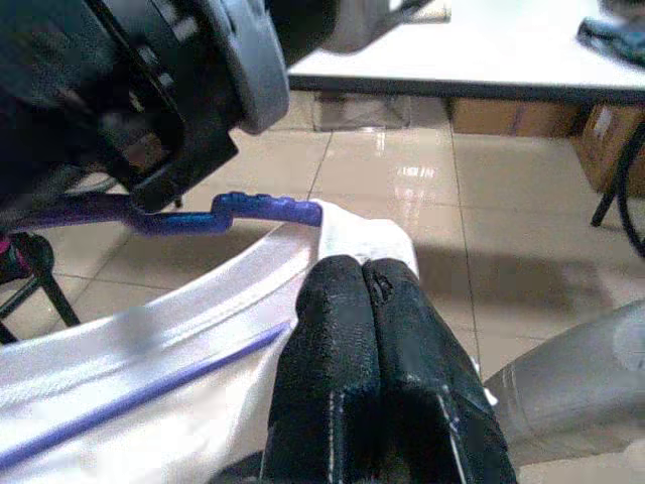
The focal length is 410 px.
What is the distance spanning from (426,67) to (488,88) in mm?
82

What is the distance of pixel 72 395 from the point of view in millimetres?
165

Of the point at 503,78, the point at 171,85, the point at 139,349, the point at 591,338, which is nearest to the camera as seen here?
the point at 171,85

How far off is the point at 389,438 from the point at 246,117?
0.086 m

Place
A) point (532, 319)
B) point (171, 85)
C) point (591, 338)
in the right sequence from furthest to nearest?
point (532, 319) → point (591, 338) → point (171, 85)

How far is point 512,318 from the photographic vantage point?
910mm

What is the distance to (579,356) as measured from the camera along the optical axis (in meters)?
0.315

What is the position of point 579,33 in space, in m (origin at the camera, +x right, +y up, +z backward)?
(0.344, 0.282, -0.555)

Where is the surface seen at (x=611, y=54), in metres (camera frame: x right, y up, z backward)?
(0.350, 0.229, -0.503)

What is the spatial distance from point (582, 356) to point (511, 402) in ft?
0.249

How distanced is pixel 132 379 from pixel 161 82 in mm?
131

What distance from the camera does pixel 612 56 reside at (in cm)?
50.1

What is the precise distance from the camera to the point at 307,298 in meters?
0.076

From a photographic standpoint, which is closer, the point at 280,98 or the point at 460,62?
the point at 280,98

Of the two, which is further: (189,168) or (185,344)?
(185,344)

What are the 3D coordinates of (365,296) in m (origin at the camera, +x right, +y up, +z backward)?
(0.007, -0.010, -0.076)

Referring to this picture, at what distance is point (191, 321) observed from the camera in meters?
0.178

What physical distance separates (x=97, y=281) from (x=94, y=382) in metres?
0.945

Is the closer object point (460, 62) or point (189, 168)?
point (189, 168)

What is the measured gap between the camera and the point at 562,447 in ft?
1.092

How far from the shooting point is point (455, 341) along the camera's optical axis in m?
0.071

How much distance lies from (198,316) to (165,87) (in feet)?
0.363

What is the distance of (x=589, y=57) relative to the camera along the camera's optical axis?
506 millimetres
